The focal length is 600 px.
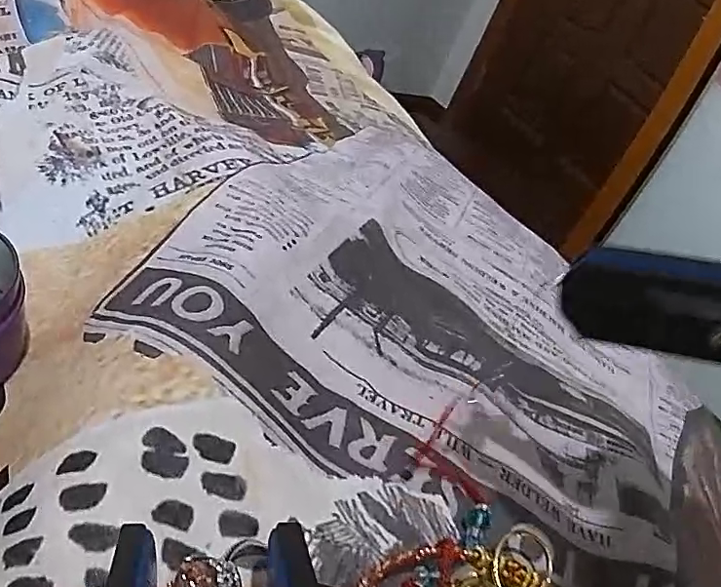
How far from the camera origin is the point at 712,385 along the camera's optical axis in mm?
1081

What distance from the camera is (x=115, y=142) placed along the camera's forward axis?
0.274 metres

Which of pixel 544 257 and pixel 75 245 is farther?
pixel 544 257

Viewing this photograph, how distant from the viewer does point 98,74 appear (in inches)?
13.19

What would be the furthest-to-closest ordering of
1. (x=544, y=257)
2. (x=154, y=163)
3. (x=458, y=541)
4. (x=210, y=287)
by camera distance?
(x=544, y=257) → (x=154, y=163) → (x=210, y=287) → (x=458, y=541)

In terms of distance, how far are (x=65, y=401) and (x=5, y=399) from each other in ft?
0.104

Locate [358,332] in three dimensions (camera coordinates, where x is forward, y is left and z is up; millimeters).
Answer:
(213, 1, -13)

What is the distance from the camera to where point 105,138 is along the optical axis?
0.902 feet

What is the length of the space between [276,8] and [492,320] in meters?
0.504

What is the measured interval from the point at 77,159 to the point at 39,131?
0.117 ft

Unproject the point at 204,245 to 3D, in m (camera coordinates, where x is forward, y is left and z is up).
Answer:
(0.208, 0.055, 0.018)

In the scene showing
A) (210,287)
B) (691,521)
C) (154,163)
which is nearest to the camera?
(210,287)

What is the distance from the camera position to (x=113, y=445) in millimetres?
132

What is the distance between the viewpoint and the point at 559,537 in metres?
0.166

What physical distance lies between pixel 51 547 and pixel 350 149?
0.306m

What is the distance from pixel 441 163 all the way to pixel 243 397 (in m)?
0.294

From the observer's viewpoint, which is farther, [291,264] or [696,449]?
[696,449]

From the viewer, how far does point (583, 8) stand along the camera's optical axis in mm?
1760

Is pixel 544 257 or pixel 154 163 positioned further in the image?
pixel 544 257

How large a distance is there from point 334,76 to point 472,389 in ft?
1.436

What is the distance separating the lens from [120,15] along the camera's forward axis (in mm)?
538

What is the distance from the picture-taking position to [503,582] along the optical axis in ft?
0.458

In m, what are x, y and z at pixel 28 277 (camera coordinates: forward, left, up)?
(0.199, 0.122, 0.009)
